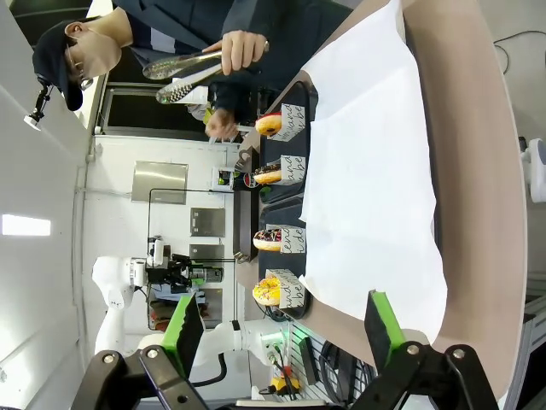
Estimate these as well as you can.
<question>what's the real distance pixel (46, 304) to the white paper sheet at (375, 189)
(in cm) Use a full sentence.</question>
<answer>A string stretched from pixel (46, 304) to the white paper sheet at (375, 189) would measure 352.6 centimetres.</answer>
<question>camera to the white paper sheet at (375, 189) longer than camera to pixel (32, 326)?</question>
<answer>no</answer>
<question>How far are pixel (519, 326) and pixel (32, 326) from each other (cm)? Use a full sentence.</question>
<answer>The vector from pixel (519, 326) to pixel (32, 326) has a length of 347.7 centimetres.</answer>
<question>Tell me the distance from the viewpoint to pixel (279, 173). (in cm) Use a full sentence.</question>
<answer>Pixel (279, 173) is at a depth of 64.3 centimetres.</answer>
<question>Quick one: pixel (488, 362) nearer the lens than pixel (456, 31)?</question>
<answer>yes</answer>
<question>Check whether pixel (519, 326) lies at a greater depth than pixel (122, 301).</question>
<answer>no</answer>
